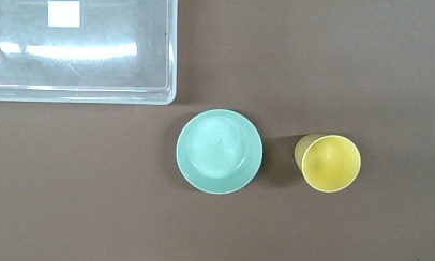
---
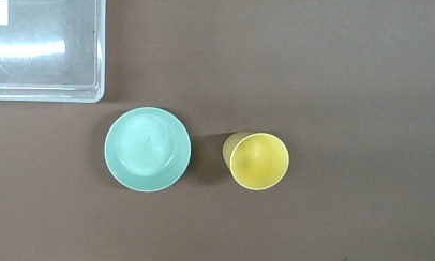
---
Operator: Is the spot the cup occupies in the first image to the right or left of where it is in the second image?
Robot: right
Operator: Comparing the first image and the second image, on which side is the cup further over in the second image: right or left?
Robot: left
